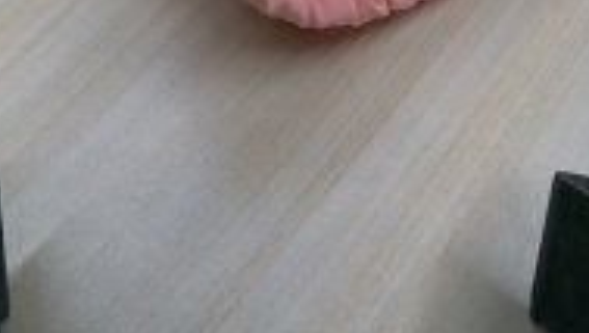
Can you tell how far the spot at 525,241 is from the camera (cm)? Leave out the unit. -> 11.4
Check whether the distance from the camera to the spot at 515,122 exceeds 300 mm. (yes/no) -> No.
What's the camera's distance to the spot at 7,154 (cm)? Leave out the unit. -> 11.0
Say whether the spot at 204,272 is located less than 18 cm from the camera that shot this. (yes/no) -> Yes.
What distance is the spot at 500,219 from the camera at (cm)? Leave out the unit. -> 11.6
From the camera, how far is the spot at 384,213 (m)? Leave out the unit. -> 0.114
